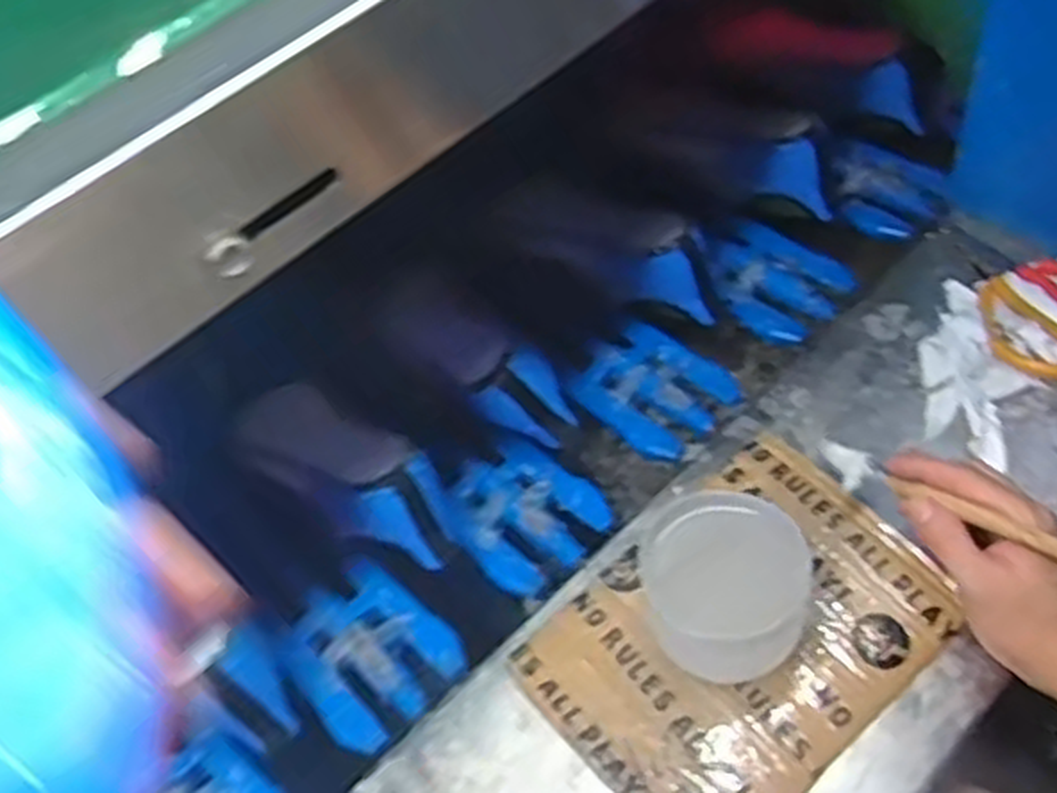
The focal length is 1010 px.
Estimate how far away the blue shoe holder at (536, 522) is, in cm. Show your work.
Edge pixels: (467, 464), (578, 563)
Real size ≈ 10.5 cm
Size in pixels = √((578 − 467)² + (563 − 464)²) = 149 px
Distance = focal length × real size / size in pixels = 1010 × 10.5 / 149 = 71.2 cm
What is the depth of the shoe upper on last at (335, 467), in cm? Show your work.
Edge pixels: (257, 398), (376, 483)
Real size ≈ 10.2 cm
Size in pixels = √((376 − 257)² + (483 − 398)²) = 146 px
Distance = focal length × real size / size in pixels = 1010 × 10.2 / 146 = 70.6 cm
